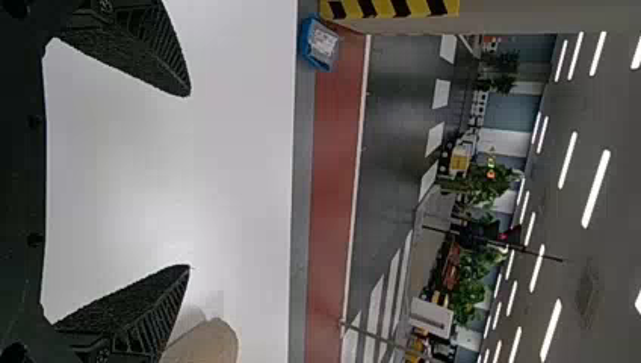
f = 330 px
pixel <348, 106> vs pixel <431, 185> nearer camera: pixel <348, 106>
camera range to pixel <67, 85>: 0.7 ft
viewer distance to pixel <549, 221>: 24.8 ft
